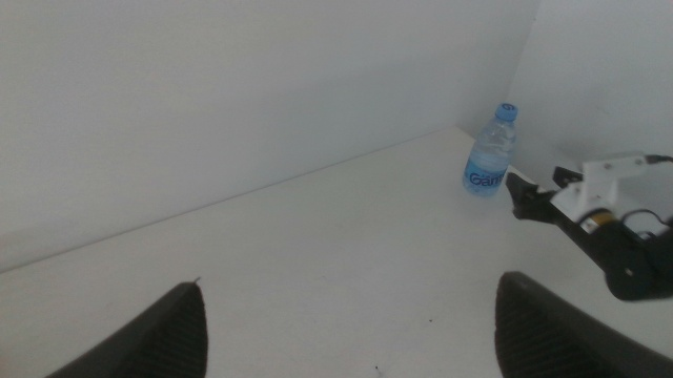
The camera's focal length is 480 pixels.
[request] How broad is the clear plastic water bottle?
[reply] I'd estimate 2.4 inches.
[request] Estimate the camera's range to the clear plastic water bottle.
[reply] 29.9 inches from the camera.
